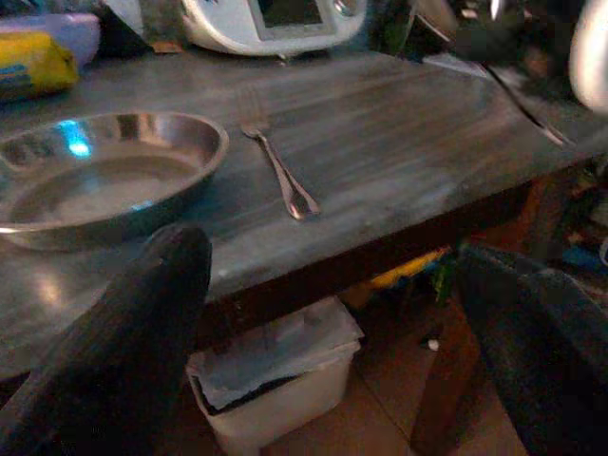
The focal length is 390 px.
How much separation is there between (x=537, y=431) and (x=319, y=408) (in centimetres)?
85.4

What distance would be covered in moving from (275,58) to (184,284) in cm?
55.1

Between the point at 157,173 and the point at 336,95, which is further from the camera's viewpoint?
the point at 336,95

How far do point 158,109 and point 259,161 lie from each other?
16.7 cm

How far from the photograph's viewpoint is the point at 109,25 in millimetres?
588

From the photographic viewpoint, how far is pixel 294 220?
0.762ft

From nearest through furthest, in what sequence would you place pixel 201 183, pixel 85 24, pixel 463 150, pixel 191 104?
pixel 201 183 < pixel 463 150 < pixel 191 104 < pixel 85 24

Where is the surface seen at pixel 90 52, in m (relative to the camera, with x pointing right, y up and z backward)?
(-0.298, 0.240, -0.535)

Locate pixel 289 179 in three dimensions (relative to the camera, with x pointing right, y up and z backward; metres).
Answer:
(-0.011, 0.032, -0.269)

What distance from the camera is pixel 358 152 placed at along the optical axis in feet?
1.004

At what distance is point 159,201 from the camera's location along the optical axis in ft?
0.641

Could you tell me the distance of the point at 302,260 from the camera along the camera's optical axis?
0.706 feet

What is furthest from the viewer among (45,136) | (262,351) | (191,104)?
(262,351)

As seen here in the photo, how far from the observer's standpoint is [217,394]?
0.635 m

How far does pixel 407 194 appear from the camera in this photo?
0.255 metres

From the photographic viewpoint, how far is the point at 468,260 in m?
0.096

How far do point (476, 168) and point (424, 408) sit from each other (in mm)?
575

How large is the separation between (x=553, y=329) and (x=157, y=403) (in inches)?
2.82

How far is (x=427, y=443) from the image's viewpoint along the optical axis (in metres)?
0.733

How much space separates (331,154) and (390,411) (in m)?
0.755

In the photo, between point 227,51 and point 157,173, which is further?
point 227,51

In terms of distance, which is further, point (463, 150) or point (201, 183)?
point (463, 150)

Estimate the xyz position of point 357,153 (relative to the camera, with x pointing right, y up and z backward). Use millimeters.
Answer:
(41, 57, -304)
